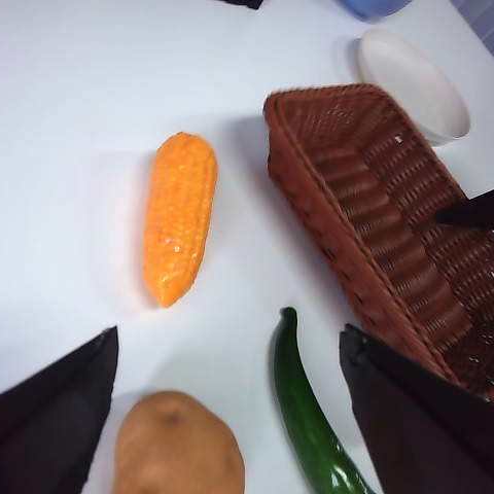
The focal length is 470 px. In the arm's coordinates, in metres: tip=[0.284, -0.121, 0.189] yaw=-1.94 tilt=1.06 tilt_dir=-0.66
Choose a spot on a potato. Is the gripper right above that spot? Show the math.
Potato: pixel (179, 448)
Spot straight below the gripper: (113, 442)
Error right in the image: about 0.024 m
Error up in the image: about -0.005 m
Image right, in the arm's axes = (cos(yaw), sin(yaw)) = (cos(-1.94), sin(-1.94)) = (-0.361, -0.933)
Image up, in the arm's axes = (-sin(yaw), cos(yaw)) = (0.933, -0.361)
Move = error right * image right + error up * image up = 0.024 * (-0.361, -0.933) + (-0.005) * (0.933, -0.361) = (-0.013, -0.021) m
New position = tip + move = (0.284, -0.121) + (-0.013, -0.021) = (0.271, -0.142) m
Distance to move = sqrt((-0.013)^2 + (-0.021)^2) = 0.025 m
Lined up (within 0.02 m)? 0.025 >= 0.02, so no
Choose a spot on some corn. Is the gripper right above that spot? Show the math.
Corn: pixel (179, 216)
Spot straight below the gripper: (113, 442)
Error right in the image: about 0.021 m
Error up in the image: about 0.140 m
Image right, in the arm's axes = (cos(yaw), sin(yaw)) = (cos(-1.94), sin(-1.94)) = (-0.361, -0.933)
Image up, in the arm's axes = (-sin(yaw), cos(yaw)) = (0.933, -0.361)
Move = error right * image right + error up * image up = 0.021 * (-0.361, -0.933) + 0.140 * (0.933, -0.361) = (0.123, -0.070) m
New position = tip + move = (0.284, -0.121) + (0.123, -0.070) = (0.407, -0.191) m
Distance to move = sqrt(0.123^2 + (-0.070)^2) = 0.142 m
Lined up (within 0.02 m)? 0.142 >= 0.02, so no
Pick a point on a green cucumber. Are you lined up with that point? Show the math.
Green cucumber: pixel (310, 422)
Spot straight below the gripper: (113, 442)
Error right in the image: about 0.126 m
Error up in the image: about 0.028 m
Image right, in the arm's axes = (cos(yaw), sin(yaw)) = (cos(-1.94), sin(-1.94)) = (-0.361, -0.933)
Image up, in the arm's axes = (-sin(yaw), cos(yaw)) = (0.933, -0.361)
Move = error right * image right + error up * image up = 0.126 * (-0.361, -0.933) + 0.028 * (0.933, -0.361) = (-0.019, -0.128) m
New position = tip + move = (0.284, -0.121) + (-0.019, -0.128) = (0.265, -0.249) m
Distance to move = sqrt((-0.019)^2 + (-0.128)^2) = 0.129 m
Lined up (within 0.02 m)? 0.129 >= 0.02, so no
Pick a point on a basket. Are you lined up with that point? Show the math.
Basket: pixel (377, 237)
Spot straight below the gripper: (113, 442)
Error right in the image: about 0.224 m
Error up in the image: about 0.208 m
Image right, in the arm's axes = (cos(yaw), sin(yaw)) = (cos(-1.94), sin(-1.94)) = (-0.361, -0.933)
Image up, in the arm's axes = (-sin(yaw), cos(yaw)) = (0.933, -0.361)
Move = error right * image right + error up * image up = 0.224 * (-0.361, -0.933) + 0.208 * (0.933, -0.361) = (0.113, -0.284) m
New position = tip + move = (0.284, -0.121) + (0.113, -0.284) = (0.397, -0.405) m
Distance to move = sqrt(0.113^2 + (-0.284)^2) = 0.306 m
Lined up (within 0.02 m)? 0.306 >= 0.02, so no
